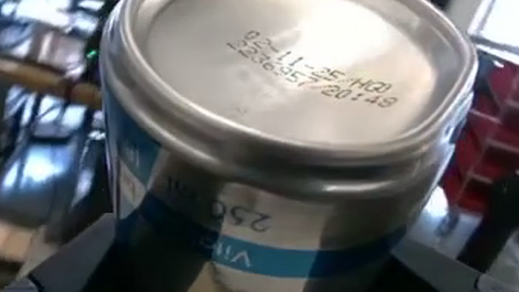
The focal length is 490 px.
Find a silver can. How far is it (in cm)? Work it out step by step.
Location: (289, 70)
Endpoints: (111, 184), (434, 184)
Size in the image = 434 - 111 = 323 px
True size: about 4.8 cm
Depth = focal length * true size / size in the image = 490 * 4.8 / 323 = 7.3 cm
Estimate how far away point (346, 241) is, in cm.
6.9
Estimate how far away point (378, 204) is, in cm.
6.6
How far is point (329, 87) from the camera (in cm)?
7.1
